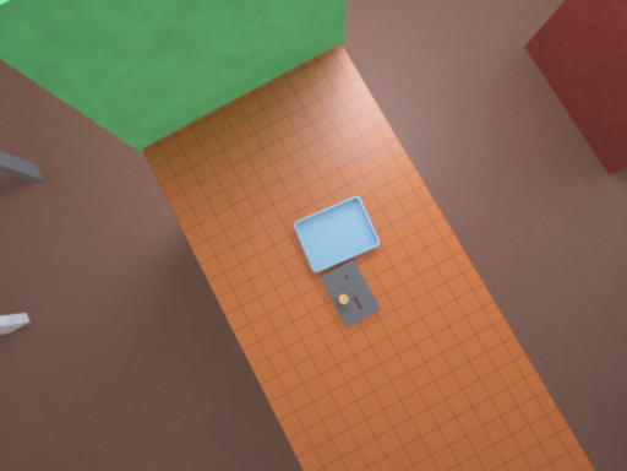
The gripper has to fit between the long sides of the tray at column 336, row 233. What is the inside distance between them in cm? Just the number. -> 14.8
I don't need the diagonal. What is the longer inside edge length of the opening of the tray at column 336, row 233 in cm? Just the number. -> 19.9
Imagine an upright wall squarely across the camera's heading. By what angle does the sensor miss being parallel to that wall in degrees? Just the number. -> 84
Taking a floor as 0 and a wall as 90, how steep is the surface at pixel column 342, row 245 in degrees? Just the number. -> 0
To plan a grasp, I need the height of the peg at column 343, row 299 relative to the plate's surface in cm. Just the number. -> 2.7
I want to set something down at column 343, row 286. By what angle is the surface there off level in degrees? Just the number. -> 1
